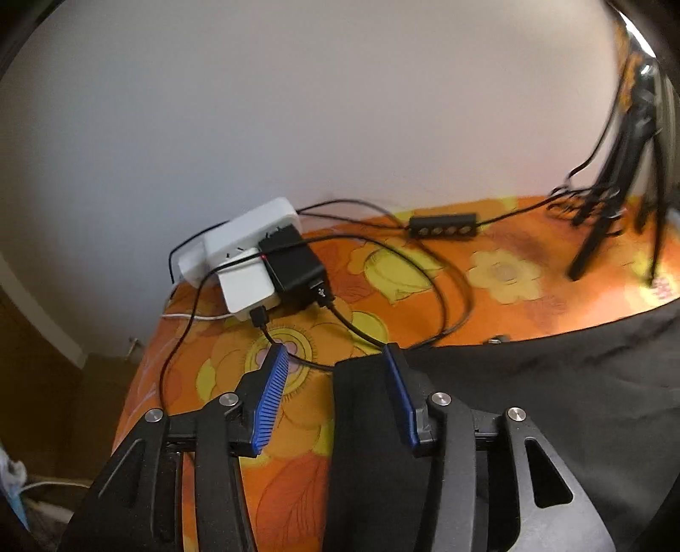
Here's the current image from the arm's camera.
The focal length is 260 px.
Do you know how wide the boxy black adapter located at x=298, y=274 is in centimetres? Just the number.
4.2
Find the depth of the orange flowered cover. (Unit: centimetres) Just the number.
18.8
